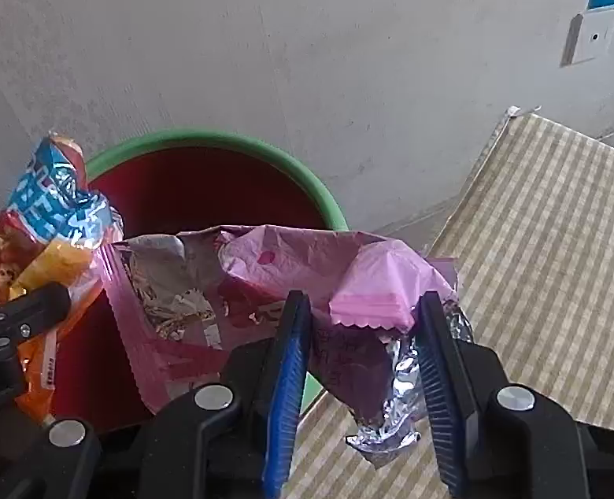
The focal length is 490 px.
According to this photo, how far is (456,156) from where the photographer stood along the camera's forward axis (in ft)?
2.220

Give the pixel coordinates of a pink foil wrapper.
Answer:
[280, 281]

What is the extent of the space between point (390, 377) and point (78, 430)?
0.072 meters

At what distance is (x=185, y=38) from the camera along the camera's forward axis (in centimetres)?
40.8

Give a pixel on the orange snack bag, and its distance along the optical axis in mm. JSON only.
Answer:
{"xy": [44, 234], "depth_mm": 195}

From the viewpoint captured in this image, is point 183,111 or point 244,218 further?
point 183,111

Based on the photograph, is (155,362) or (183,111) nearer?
(155,362)

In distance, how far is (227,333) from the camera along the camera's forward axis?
0.557 ft

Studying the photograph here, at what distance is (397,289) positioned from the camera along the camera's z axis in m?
0.110

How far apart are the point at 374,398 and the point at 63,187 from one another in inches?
6.42

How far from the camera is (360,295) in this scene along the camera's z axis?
0.108 meters

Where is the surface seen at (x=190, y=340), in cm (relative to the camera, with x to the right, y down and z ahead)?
(-4.4, 3.5, 17.7)

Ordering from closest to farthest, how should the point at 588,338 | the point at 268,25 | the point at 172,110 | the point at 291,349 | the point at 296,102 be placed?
the point at 291,349
the point at 588,338
the point at 268,25
the point at 172,110
the point at 296,102

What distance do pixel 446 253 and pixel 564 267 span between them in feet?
0.251

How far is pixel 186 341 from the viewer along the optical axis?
0.178 m

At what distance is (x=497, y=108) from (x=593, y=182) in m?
0.364

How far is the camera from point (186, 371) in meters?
0.176

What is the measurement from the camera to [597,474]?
61 millimetres

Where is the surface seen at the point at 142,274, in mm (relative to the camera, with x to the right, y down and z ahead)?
(-64, 11, 181)
